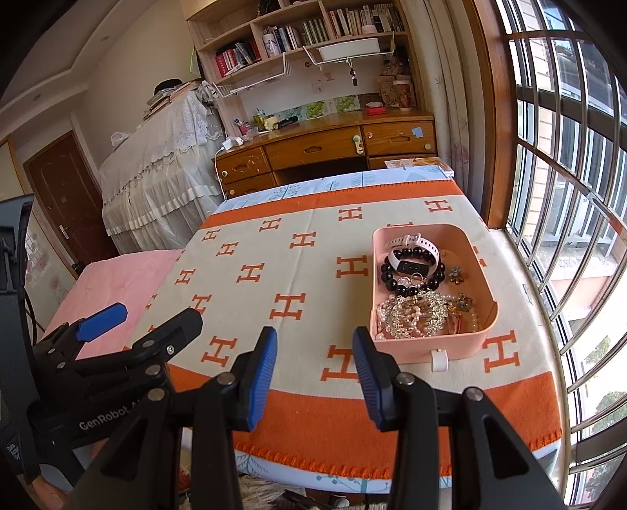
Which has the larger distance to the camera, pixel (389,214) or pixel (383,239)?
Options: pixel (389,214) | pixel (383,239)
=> pixel (389,214)
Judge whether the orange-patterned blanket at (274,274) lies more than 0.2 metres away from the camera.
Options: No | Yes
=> Yes
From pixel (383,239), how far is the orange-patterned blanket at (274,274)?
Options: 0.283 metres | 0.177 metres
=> 0.177 metres
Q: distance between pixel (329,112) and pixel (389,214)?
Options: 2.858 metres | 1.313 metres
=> 1.313 metres
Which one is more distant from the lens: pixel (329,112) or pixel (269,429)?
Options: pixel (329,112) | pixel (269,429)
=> pixel (329,112)
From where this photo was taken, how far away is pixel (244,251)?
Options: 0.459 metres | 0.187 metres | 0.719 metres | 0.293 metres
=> 0.459 metres
